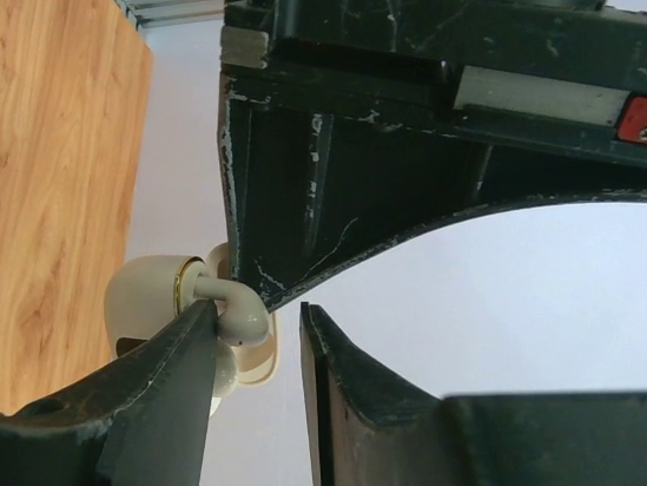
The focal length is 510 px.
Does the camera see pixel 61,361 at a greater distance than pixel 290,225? Yep.
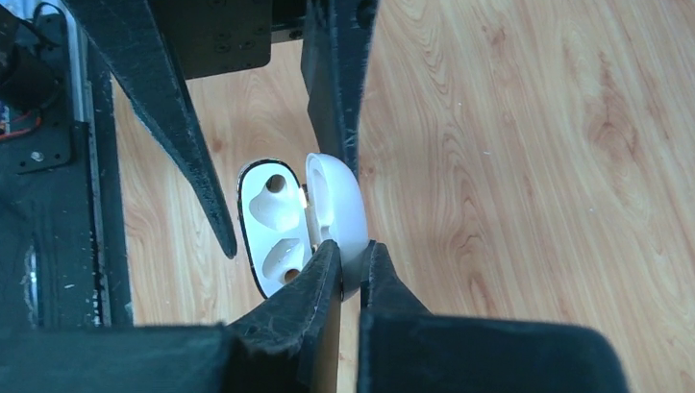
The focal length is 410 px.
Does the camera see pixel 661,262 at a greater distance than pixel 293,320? Yep.
